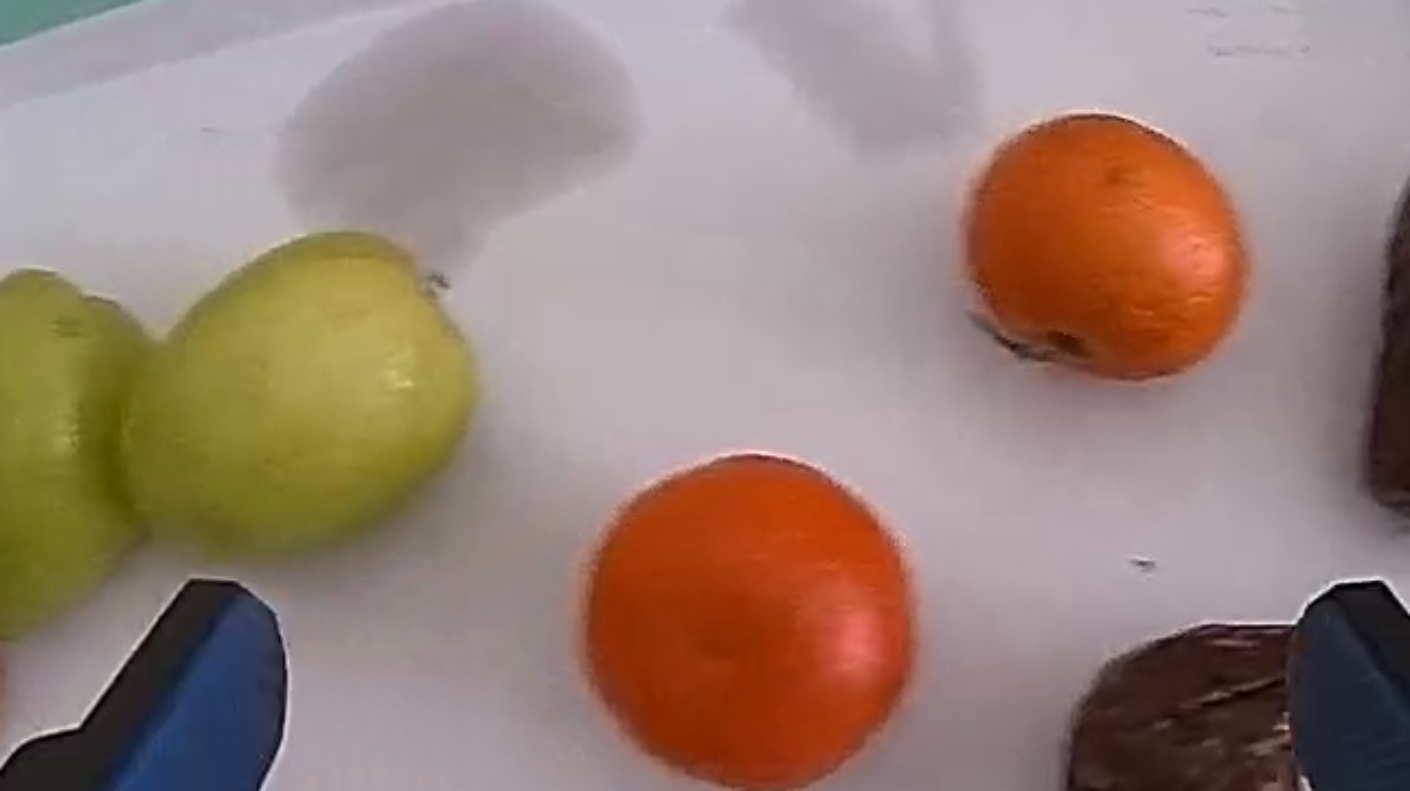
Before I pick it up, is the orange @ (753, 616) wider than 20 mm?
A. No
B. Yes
B
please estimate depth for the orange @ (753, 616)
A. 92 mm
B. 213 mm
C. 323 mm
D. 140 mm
D
